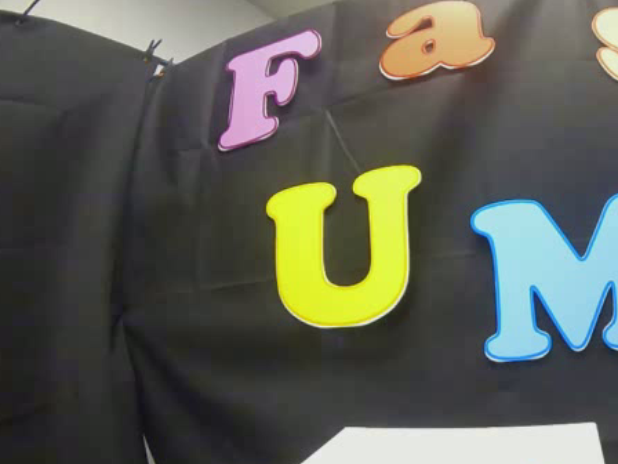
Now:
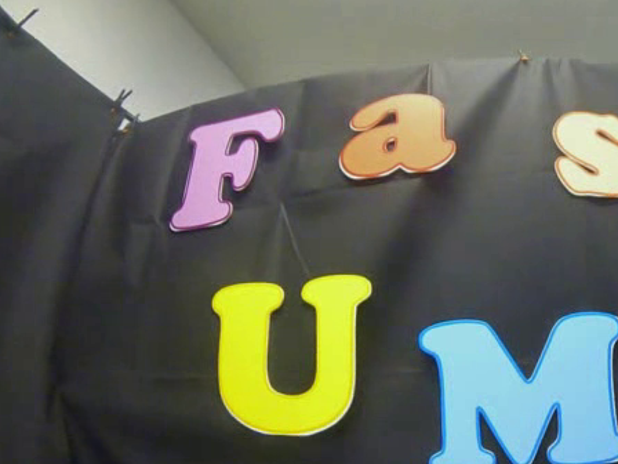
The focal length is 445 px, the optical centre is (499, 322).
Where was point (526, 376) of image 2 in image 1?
[579, 254]
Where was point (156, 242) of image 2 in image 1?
[207, 163]
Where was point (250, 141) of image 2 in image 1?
[288, 61]
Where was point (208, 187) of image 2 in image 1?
[252, 106]
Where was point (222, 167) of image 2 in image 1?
[264, 87]
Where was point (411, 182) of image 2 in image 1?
[453, 78]
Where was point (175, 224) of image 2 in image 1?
[224, 144]
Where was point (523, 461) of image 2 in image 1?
[579, 343]
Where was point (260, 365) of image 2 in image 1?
[316, 260]
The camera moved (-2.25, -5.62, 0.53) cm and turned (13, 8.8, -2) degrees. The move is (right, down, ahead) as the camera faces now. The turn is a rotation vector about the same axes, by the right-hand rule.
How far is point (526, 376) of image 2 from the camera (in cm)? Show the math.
In image 1: (579, 254)
Lens distortion: too large to triangulate
Depth by eye ≈ 74.3 cm
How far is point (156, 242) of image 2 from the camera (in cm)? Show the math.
In image 1: (207, 163)
Lens distortion: too large to triangulate
Depth by eye ≈ 71.9 cm
